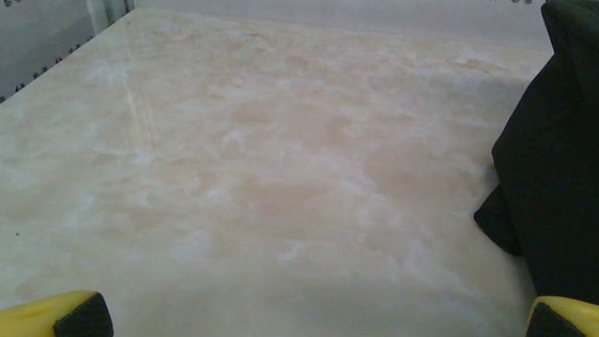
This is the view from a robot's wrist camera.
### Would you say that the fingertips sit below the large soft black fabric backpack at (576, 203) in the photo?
Yes

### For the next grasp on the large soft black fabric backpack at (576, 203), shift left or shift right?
Right

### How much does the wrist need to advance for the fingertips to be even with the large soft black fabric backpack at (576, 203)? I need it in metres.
Roughly 0.08 metres

